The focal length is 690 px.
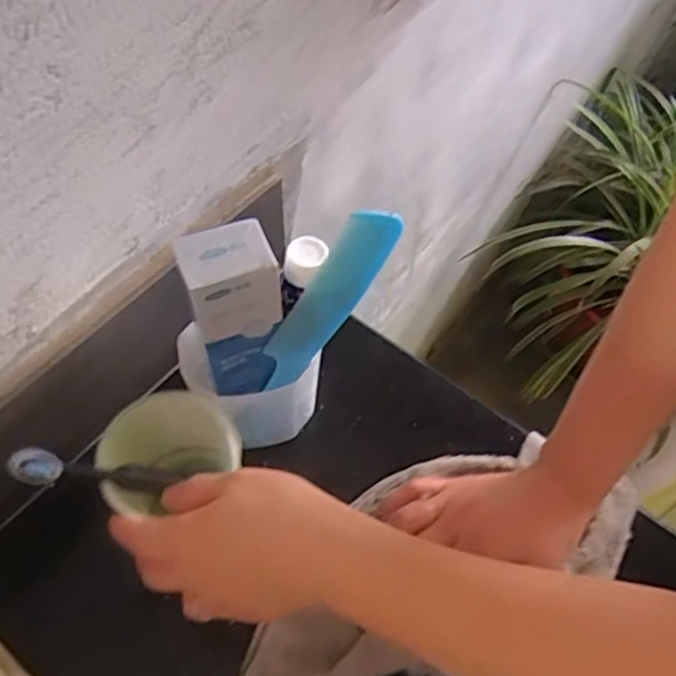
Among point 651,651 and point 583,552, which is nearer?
point 651,651

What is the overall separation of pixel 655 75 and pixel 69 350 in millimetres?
1609

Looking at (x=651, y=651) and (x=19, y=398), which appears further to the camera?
(x=19, y=398)

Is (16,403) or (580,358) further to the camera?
(580,358)

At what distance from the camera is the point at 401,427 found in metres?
0.54

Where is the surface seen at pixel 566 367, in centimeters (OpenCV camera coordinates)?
(38.3, 5.0, 116.1)

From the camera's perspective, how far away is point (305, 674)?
1.421 feet

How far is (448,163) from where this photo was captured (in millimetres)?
863

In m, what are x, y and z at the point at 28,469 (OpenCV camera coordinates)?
(-0.154, 0.065, 0.345)

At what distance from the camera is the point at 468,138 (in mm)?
870

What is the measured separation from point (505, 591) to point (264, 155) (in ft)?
1.16

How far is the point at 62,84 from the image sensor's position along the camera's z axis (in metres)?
0.34

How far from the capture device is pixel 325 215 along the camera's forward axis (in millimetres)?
660

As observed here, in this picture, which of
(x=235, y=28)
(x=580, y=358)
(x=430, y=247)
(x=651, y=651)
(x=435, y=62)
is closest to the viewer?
(x=651, y=651)

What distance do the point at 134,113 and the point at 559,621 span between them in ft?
1.11

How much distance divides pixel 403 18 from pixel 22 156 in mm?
358

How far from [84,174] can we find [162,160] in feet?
0.20

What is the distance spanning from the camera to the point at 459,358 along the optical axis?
1423 millimetres

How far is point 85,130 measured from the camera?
0.37m

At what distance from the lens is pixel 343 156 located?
24.62 inches

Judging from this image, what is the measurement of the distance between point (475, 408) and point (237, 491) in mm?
255

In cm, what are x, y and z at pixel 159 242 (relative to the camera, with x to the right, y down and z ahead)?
(-12.2, -6.6, 47.4)

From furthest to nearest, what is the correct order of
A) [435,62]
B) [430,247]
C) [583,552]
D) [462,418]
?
[430,247]
[435,62]
[462,418]
[583,552]
